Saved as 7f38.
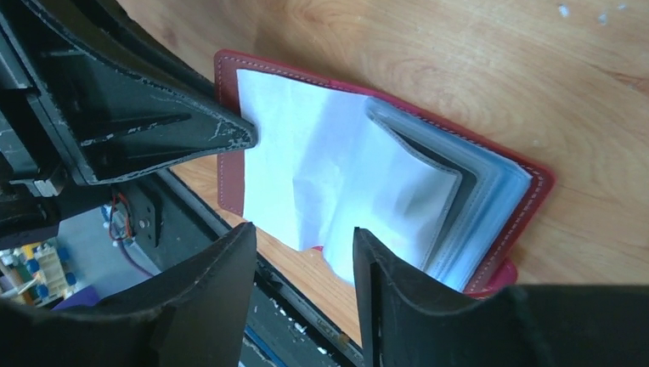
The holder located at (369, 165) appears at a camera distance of 6.6 in.
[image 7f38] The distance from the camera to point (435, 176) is 5.7 in.
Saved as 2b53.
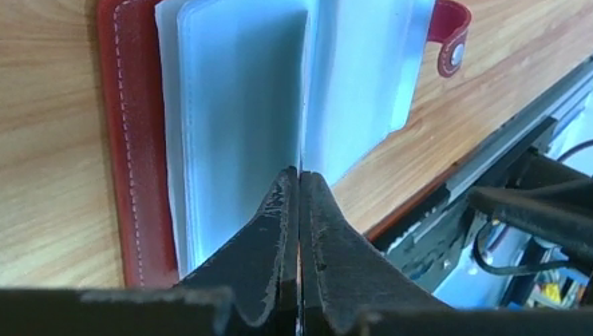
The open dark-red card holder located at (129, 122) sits 5.7 in from the camera.
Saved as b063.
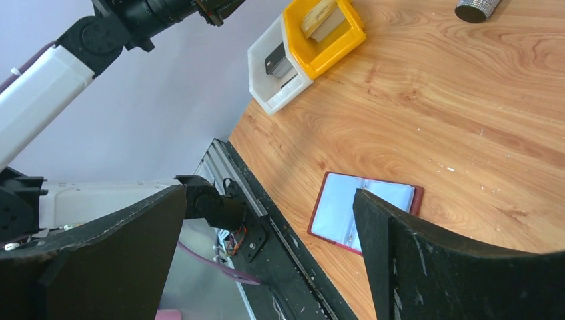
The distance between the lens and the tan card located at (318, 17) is 22.1 in.
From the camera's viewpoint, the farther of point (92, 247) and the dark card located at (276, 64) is the dark card located at (276, 64).
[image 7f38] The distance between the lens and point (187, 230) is 13.3 in.
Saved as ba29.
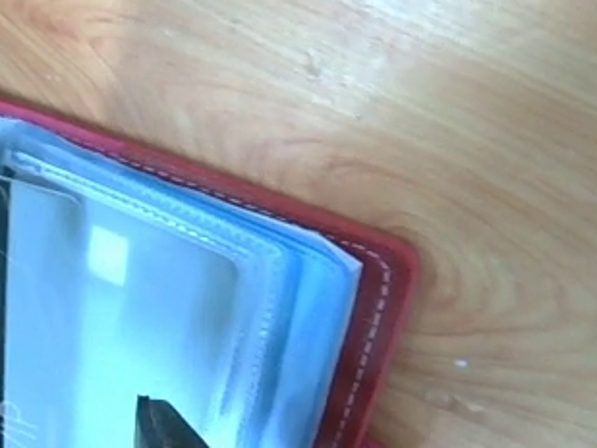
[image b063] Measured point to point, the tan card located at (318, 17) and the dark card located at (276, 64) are 5.2 in apart.
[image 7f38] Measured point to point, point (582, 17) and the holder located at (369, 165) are 3.6 in apart.
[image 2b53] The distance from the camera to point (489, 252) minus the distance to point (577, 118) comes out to -7.7 in.
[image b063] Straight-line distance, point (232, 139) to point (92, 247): 26.9 in.
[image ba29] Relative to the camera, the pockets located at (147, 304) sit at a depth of 6.3 in.
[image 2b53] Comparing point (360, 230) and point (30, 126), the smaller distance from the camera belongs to point (30, 126).
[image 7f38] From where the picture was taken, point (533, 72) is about 5.0 in away.
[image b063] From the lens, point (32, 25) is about 21.5 in away.
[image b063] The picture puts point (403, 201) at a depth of 13.7 in.
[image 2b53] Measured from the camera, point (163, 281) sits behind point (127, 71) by 2.0 in.
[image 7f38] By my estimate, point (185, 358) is 2.8 in from the camera.
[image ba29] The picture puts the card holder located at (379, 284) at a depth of 5.6 in.
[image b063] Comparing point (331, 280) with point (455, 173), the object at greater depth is point (331, 280).
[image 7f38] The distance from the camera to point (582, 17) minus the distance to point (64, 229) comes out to -21.2 in.
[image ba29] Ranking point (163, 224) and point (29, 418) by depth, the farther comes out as point (29, 418).
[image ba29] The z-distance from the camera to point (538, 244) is 5.2 in.
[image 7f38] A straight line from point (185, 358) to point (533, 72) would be 5.4 in long.
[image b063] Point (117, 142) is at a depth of 28.2 in.
